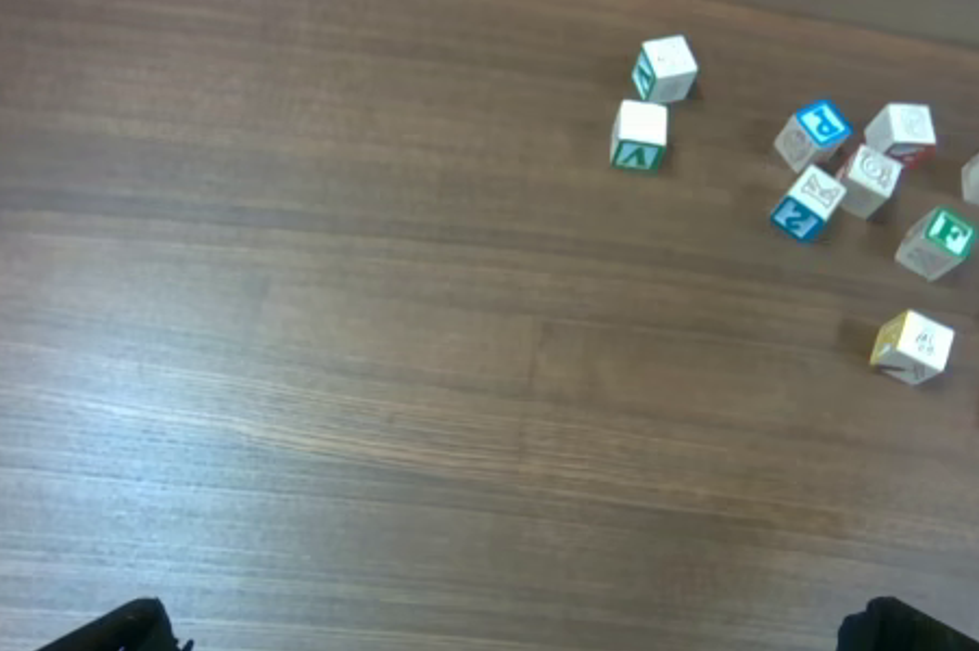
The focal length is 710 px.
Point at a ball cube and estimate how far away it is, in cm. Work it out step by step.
Position in the image: (815, 133)
Opposite edges: (792, 116), (831, 154)
Apparent size = √((831 - 792)² + (154 - 116)²) = 54 px
True size ≈ 3.6 cm
Depth = focal length · true size / apparent size = 710 · 3.6 / 54 = 47.3 cm
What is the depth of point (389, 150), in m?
0.456
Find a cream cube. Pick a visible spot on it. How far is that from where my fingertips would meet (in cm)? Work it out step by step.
Where the fingertips would meet: at (512, 636), depth ≈ 9.5 cm
Cream cube: at (912, 341), depth ≈ 41.4 cm
Forward = object depth - fingertip depth = 41.4 - 9.5 = 31.9 cm
Right of the fingertips ≈ 23.3 cm
Down from the fingertips ≈ -6.1 cm
Straight-line distance = √(forward² + right² + down²) = √(31.9² + 23.3² + (-6.1)²) = 40.0 cm
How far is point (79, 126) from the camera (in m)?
0.439
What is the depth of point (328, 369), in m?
0.405
